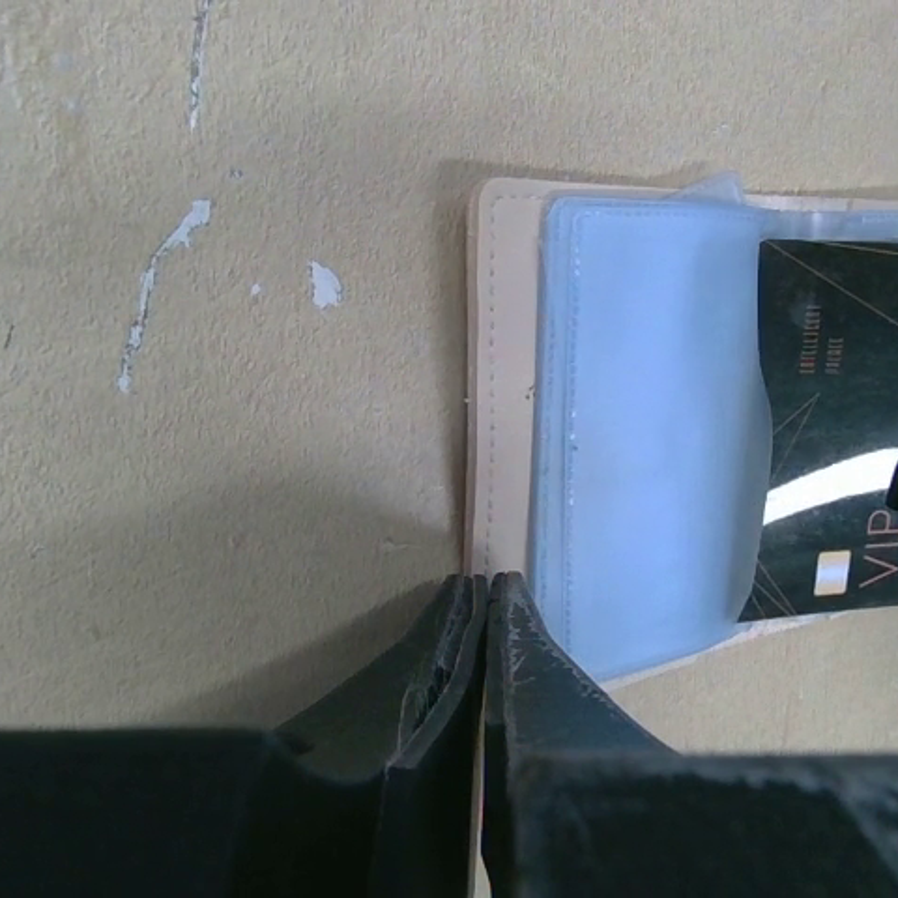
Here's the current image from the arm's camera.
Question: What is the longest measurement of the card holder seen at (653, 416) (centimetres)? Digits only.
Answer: 9.4

